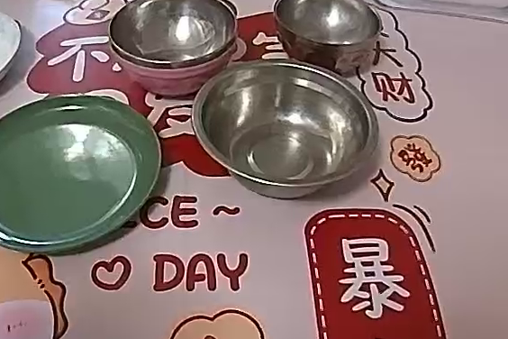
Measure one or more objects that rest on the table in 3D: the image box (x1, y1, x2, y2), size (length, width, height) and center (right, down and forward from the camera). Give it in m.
- stainless steel bowl: [193, 60, 377, 198], [0.142, 0.131, 0.043], [0.026, -0.033, 0.478] m

